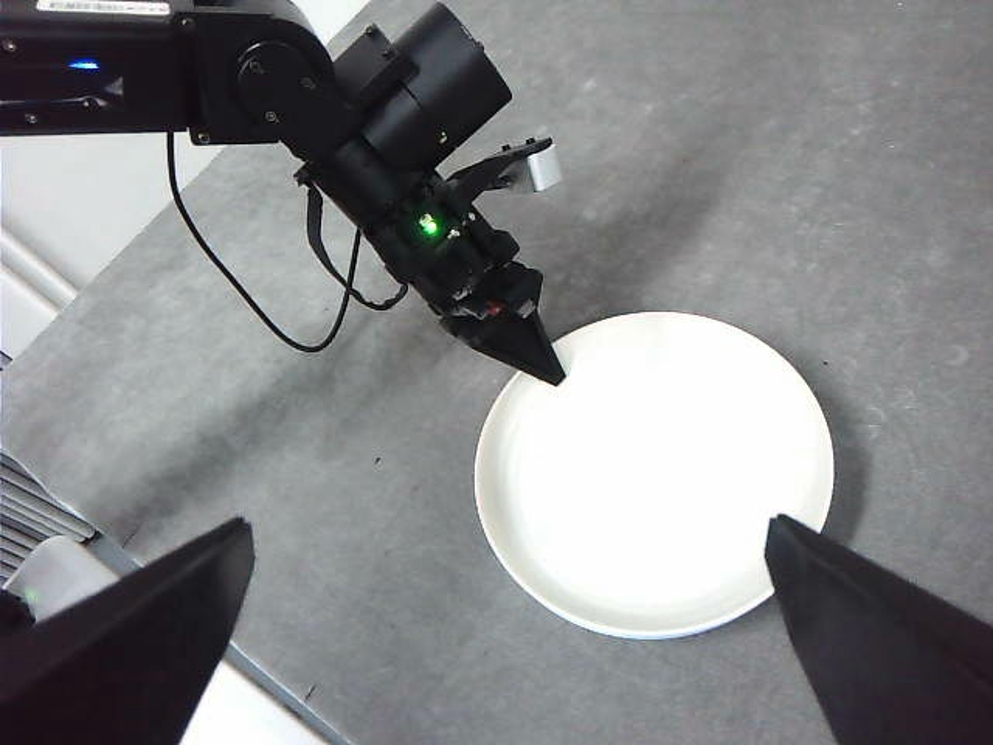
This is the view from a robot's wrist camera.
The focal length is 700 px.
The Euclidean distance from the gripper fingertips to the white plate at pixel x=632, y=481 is 31.9cm.
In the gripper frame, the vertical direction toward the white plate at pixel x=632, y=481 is down.
